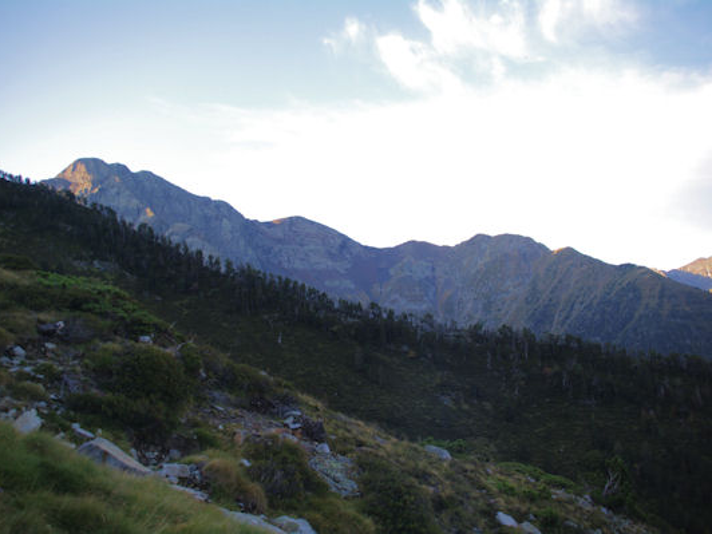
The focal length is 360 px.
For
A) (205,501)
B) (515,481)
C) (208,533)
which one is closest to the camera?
(208,533)

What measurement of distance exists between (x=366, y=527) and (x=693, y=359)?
9992cm

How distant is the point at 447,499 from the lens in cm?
1385

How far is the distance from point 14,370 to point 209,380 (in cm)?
618

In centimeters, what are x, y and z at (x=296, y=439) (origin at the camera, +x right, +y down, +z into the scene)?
(-206, 598, 1240)

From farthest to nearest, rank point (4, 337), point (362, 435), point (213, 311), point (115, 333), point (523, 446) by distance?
point (213, 311) → point (523, 446) → point (362, 435) → point (115, 333) → point (4, 337)

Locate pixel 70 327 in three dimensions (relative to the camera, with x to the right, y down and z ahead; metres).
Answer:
(-9.58, 2.03, 11.97)

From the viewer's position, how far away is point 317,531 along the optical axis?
838cm

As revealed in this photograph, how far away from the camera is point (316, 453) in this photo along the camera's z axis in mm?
12668

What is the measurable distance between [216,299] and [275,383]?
207ft

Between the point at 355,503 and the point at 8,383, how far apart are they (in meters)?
9.34

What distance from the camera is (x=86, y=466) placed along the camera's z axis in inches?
215

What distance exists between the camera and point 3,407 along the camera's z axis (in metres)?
7.41

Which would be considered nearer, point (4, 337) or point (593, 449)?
point (4, 337)

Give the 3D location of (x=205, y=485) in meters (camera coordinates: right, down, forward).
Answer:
(-3.33, 4.83, 7.92)

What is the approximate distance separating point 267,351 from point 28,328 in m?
49.8

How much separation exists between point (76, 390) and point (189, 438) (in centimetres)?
317

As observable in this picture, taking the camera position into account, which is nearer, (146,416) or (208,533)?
(208,533)

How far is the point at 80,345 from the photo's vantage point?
1157 cm

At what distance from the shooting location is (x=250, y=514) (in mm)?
7674

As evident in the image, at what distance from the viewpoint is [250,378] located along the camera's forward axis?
16049mm

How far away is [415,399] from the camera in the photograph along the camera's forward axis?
55392 mm

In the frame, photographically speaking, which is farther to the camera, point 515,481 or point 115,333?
point 515,481
